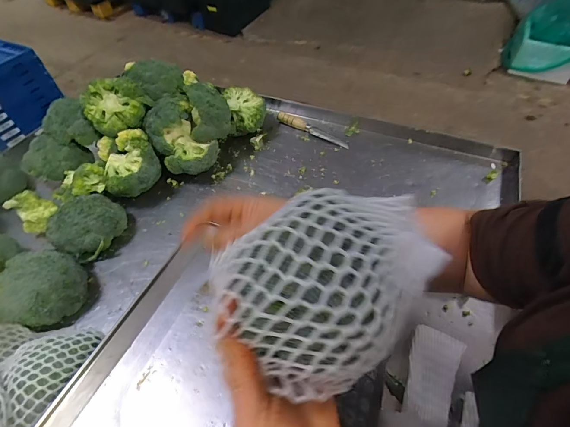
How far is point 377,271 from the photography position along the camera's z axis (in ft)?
0.619

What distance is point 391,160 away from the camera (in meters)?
0.761

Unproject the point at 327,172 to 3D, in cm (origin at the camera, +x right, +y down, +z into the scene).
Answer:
(9.9, -9.7, 73.3)

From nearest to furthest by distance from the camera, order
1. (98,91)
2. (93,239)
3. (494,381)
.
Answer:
(494,381), (93,239), (98,91)

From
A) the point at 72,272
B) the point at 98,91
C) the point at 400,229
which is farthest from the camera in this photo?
the point at 98,91

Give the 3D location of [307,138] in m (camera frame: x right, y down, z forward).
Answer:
(0.059, -0.195, 0.810)

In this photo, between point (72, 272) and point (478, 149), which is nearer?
point (72, 272)

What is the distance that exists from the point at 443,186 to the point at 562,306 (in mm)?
510

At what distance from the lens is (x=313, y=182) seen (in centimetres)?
72.8

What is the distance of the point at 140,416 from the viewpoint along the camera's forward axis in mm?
330

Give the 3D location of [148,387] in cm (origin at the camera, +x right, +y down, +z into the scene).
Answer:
(-15.1, 19.2, 34.6)

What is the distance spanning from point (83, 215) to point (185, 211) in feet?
0.610

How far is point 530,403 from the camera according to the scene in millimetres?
223

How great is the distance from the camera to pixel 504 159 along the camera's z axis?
2.443 ft

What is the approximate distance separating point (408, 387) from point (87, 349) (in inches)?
17.24

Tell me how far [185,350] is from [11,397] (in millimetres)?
204

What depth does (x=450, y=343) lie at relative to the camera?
469 mm

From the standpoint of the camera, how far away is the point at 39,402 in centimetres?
36.3

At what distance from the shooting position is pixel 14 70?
153.1 cm

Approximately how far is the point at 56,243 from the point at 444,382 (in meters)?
0.687

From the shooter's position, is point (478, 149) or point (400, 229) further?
point (478, 149)

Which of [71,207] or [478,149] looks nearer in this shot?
[71,207]

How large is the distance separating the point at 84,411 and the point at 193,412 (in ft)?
0.372
